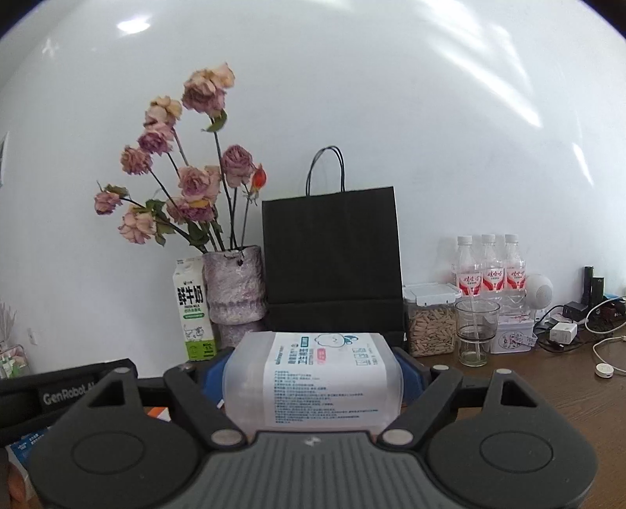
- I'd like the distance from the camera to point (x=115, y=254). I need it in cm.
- It's 72.1 centimetres away.
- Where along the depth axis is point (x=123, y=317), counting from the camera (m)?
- About 0.755 metres.
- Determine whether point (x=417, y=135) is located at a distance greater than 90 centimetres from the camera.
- No
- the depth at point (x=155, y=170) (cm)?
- Its depth is about 65.1 centimetres.
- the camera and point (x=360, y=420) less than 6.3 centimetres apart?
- No
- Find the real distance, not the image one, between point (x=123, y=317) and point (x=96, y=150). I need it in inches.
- Best guess: 21.6 inches.
